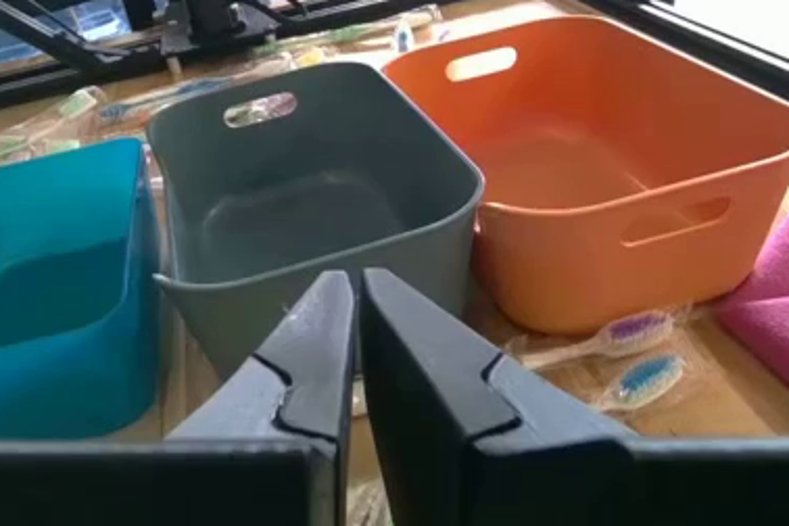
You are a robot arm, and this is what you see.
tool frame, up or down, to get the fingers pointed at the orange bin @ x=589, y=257 Down
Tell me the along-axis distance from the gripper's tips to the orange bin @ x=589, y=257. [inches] 5.4in
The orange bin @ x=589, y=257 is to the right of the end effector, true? Yep
